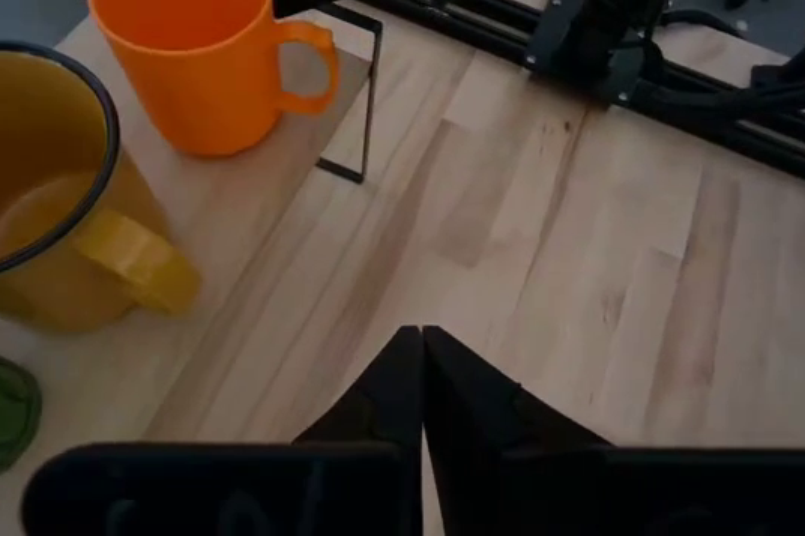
The distance from the camera to the handle @ x=114, y=240 is 19.2 centimeters.
The distance from the camera to the orange mug @ x=208, y=108 is 25.5 centimeters.
At full length, the handle @ x=114, y=240 measures close to 5.5 centimeters.
A grasp on the handle @ x=114, y=240 requires a jaw opening of about 2.2 centimeters.
